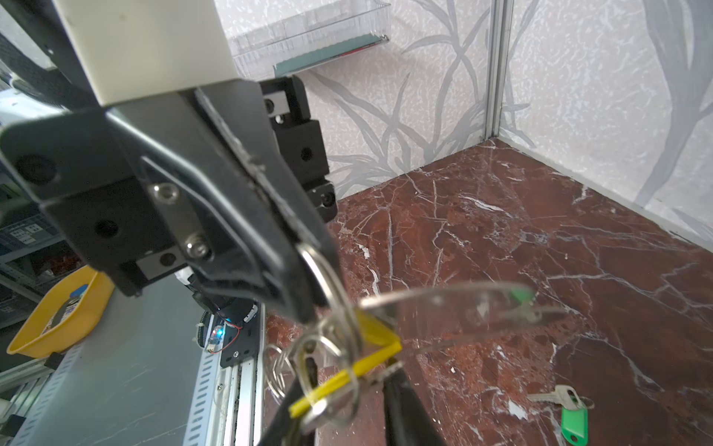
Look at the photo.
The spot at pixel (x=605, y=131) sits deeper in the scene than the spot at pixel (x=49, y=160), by 41.6 cm.
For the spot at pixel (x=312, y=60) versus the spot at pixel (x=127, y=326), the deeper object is the spot at pixel (x=127, y=326).
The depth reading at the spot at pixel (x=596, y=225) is 44.9 cm.
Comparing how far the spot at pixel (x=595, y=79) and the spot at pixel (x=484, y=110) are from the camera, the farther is the spot at pixel (x=484, y=110).
